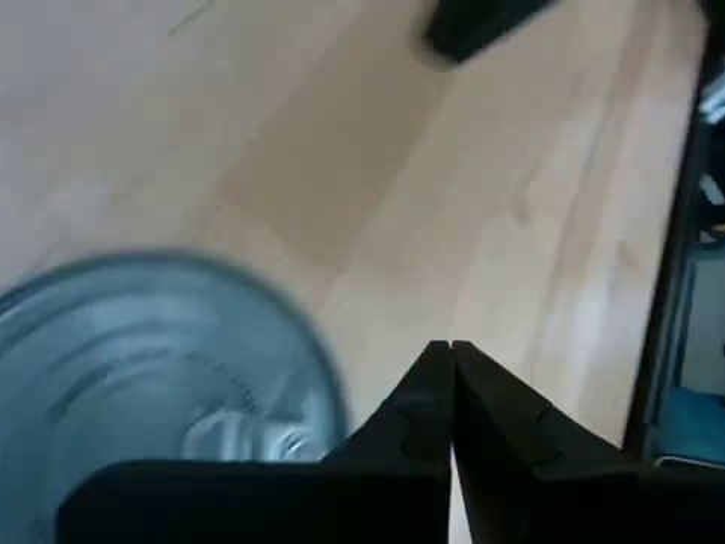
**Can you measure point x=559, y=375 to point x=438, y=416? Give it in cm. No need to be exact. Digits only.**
18

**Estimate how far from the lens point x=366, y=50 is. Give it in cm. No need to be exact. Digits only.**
18

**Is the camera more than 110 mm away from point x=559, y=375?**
yes

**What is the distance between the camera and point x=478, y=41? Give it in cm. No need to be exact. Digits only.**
10

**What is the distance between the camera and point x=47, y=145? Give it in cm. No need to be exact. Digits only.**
12

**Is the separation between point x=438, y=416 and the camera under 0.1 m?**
yes

